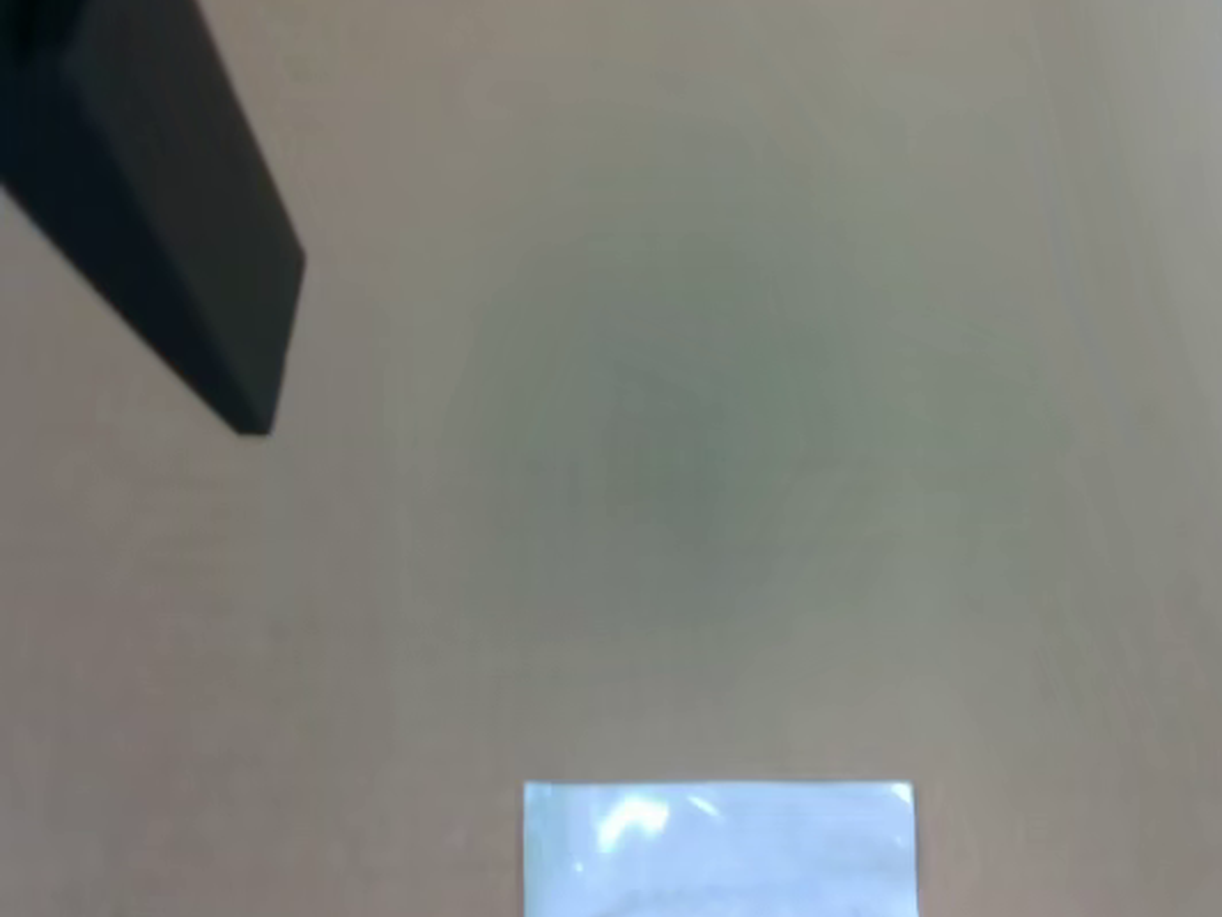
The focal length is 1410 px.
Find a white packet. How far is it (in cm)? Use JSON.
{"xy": [717, 874], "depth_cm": 25.3}
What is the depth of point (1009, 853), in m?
0.261
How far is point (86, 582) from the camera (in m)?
0.268
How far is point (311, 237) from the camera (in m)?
0.313
